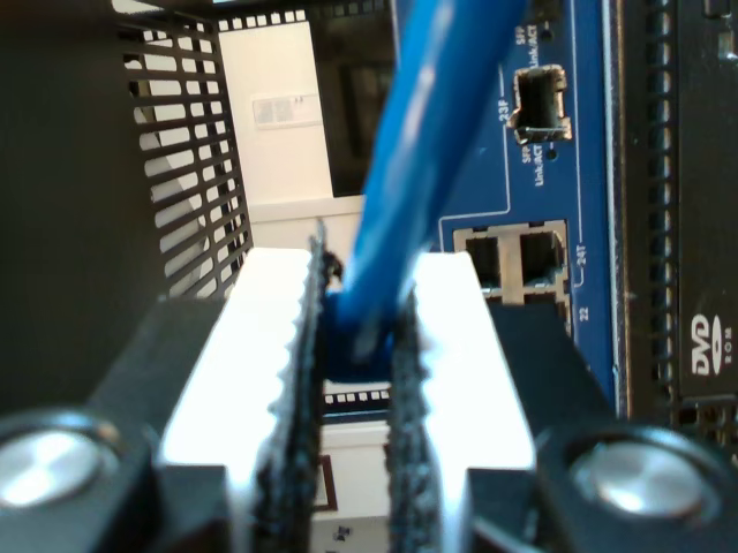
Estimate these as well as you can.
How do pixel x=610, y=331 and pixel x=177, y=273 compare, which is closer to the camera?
Pixel x=610, y=331 is the nearer one.
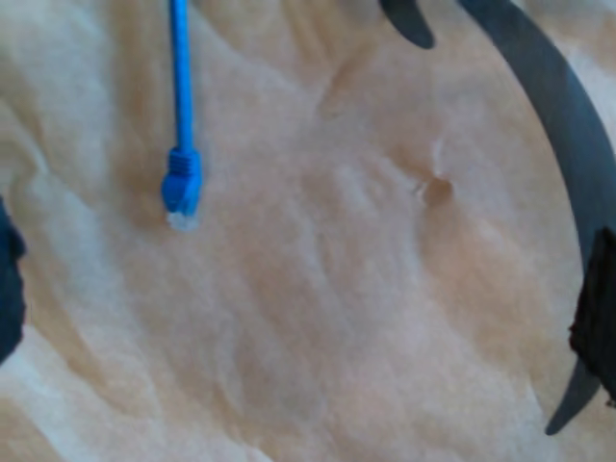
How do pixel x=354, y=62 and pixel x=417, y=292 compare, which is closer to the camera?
Pixel x=354, y=62 is the nearer one.
